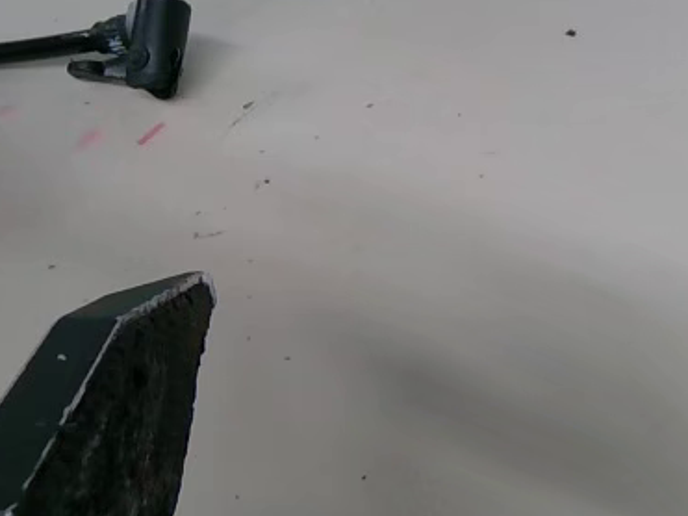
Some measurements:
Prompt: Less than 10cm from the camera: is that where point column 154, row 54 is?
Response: No

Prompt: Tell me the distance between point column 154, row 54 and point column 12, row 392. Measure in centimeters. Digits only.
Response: 17.8

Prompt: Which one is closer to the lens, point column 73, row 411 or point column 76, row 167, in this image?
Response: point column 73, row 411

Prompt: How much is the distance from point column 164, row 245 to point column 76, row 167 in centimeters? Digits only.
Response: 4.7

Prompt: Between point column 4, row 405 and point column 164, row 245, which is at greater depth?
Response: point column 164, row 245

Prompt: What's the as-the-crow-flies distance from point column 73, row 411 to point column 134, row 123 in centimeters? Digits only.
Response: 18.2

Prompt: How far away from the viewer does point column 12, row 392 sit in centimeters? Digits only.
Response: 6.8

